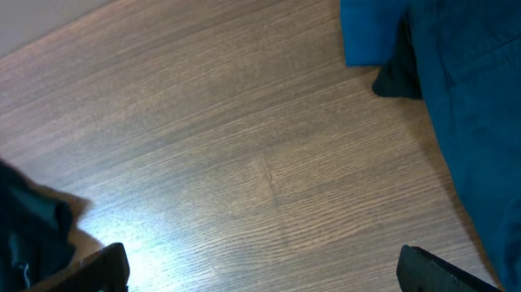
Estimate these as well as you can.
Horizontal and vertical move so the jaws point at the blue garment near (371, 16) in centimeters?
right 10.0 centimeters, up 8.1 centimeters
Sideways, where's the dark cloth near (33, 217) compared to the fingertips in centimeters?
left 27.1 centimeters
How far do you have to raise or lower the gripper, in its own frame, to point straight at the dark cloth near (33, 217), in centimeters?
down 12.6 centimeters
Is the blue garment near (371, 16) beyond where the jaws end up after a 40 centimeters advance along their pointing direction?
no
